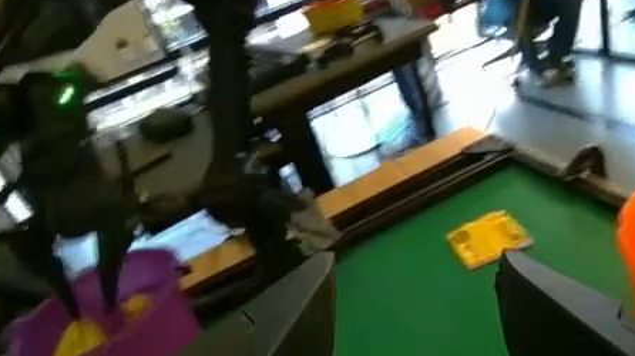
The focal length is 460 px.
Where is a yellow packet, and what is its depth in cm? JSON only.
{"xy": [494, 234], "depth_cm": 55.9}
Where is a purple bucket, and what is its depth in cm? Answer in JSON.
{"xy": [147, 341], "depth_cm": 41.3}
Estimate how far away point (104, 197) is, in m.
0.352
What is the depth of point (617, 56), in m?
3.144
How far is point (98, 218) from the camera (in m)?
0.355
